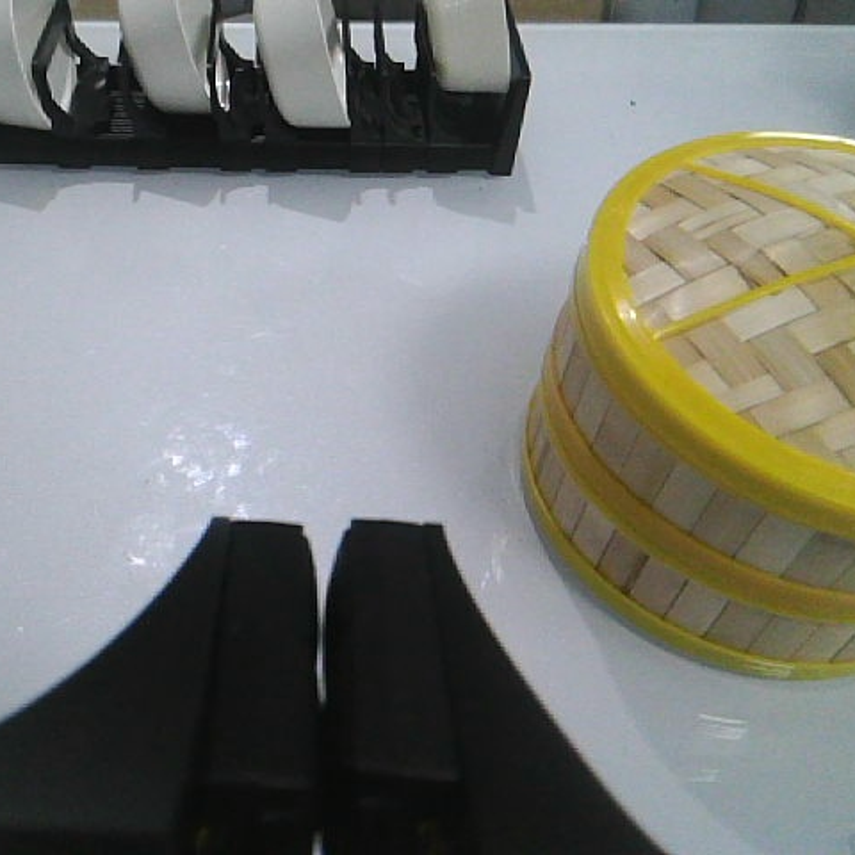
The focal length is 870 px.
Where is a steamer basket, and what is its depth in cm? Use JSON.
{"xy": [708, 437], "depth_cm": 31.8}
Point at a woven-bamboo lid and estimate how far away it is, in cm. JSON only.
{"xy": [736, 276], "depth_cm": 34.7}
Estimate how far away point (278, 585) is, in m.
0.100
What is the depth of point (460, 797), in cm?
7.2
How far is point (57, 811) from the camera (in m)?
0.063
